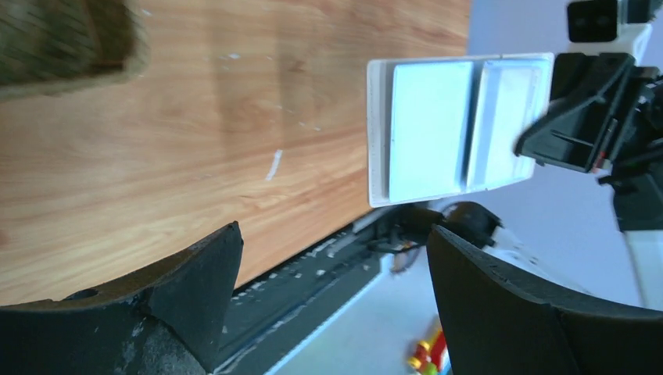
**Question:** Could you estimate how far the woven tray at (72, 41) is from the fingertips of the gripper?
a) 14.6 inches
b) 7.3 inches
**Answer:** b

